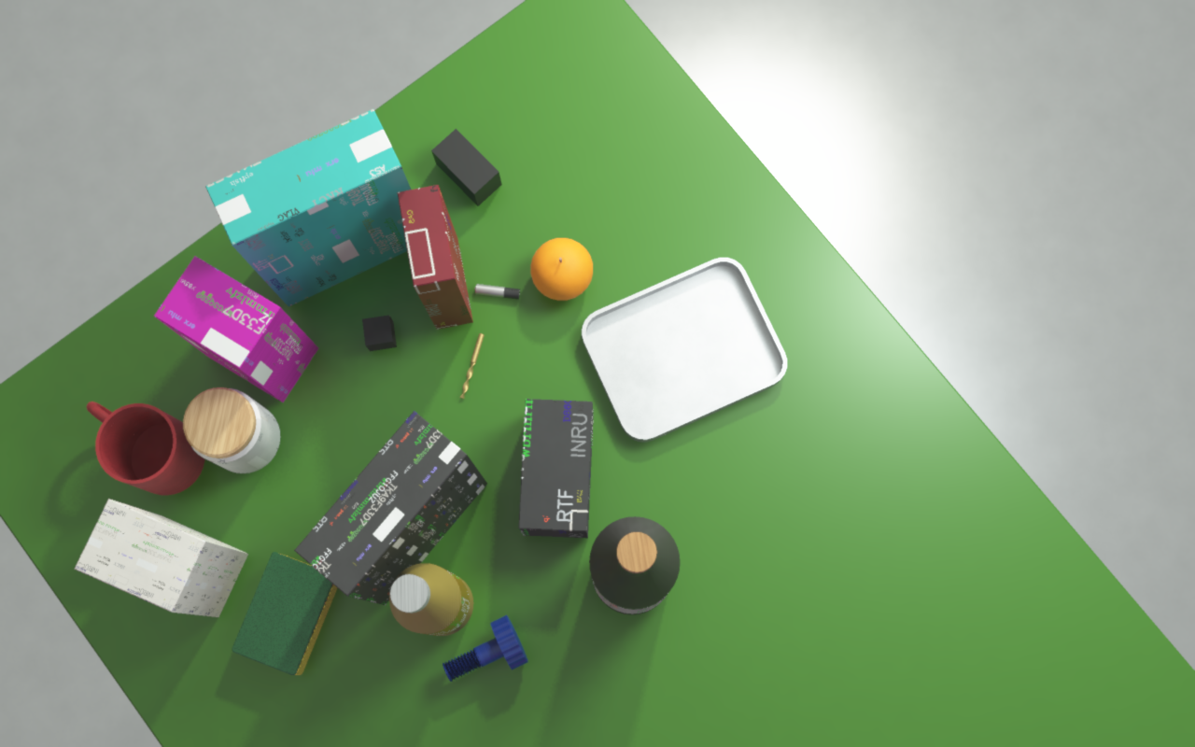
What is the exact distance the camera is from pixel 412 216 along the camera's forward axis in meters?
1.289

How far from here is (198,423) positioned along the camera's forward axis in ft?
4.333

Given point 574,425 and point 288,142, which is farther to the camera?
point 288,142

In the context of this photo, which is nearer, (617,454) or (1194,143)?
(617,454)

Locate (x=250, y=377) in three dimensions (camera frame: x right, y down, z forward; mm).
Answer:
(-312, 4, 1305)

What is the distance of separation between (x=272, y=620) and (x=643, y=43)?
27.04 inches

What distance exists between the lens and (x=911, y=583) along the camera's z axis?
4.559ft

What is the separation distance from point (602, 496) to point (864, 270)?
1.076 meters

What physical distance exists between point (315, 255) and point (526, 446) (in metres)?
0.265

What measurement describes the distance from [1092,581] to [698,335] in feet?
1.459

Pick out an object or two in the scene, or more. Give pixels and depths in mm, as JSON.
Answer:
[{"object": "jar", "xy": [231, 429], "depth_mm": 1319}, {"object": "battery", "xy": [498, 291], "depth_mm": 1439}]

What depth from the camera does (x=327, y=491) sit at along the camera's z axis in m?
1.413

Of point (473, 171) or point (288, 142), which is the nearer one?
point (473, 171)

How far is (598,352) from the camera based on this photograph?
4.704 feet

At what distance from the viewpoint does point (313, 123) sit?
241.2cm

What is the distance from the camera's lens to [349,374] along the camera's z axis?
56.51 inches

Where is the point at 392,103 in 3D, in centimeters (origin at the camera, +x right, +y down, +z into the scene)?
(-21.0, -27.8, 149.0)

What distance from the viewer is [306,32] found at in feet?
8.019
